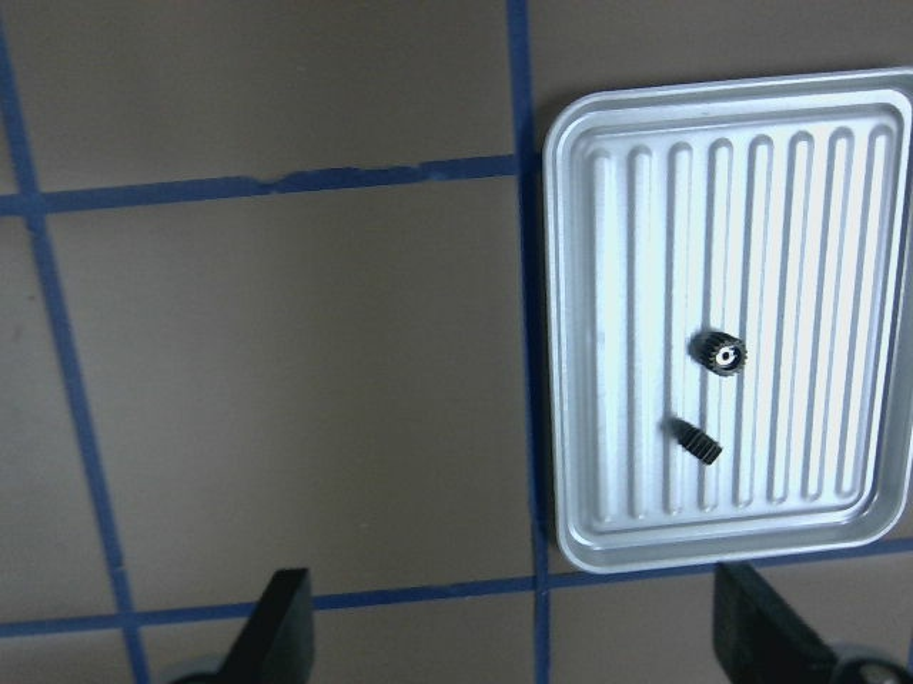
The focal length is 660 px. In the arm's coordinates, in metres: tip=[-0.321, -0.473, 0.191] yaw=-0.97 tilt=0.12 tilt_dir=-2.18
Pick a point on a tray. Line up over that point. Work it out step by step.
Tray: at (736, 207)
Spot straight below the gripper: (466, 369)
Offset right in the image ≈ 0.137 m
Offset up in the image ≈ 0.082 m
Image right, in the arm's axes = (cos(yaw), sin(yaw)) = (cos(-0.97), sin(-0.97)) = (0.565, -0.825)
Image up, in the arm's axes = (-sin(yaw), cos(yaw)) = (0.825, 0.565)
Move = offset right × image right + offset up × image up = 0.137 × (0.565, -0.825) + 0.082 × (0.825, 0.565) = (0.145, -0.067) m
New position = tip + move = (-0.321, -0.473) + (0.145, -0.067) = (-0.176, -0.540) m
Length of the move = √(0.145² + (-0.067)²) = 0.160 m
Lined up already (within 0.02 m)? 0.160 ≥ 0.02, so no
